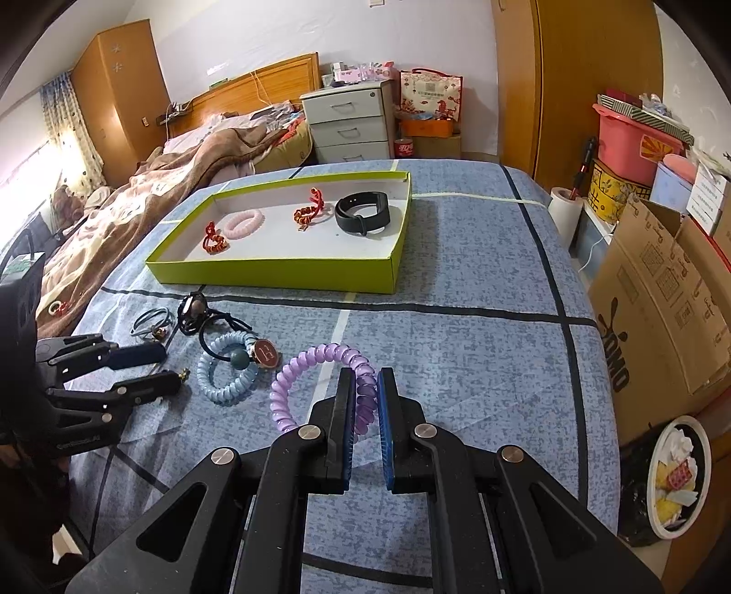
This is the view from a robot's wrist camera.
From where the camera stands, is the spot at column 463, row 358 or the spot at column 126, row 279 closer?
Answer:
That's the spot at column 463, row 358.
Compute the norm of the vector from the spot at column 126, row 279 to the spot at column 337, row 128.
Answer:
approx 123.1 centimetres
Checking: how far is the spot at column 272, row 250 from the spot at column 287, row 272?
Answer:
Roughly 7.1 centimetres.
Measured from the camera, is the spot at column 272, row 250 farther than the spot at column 337, row 128?
Answer:
no
Of the spot at column 287, row 272 and the spot at column 283, row 418, is the latter farther from the camera?
Answer:
no
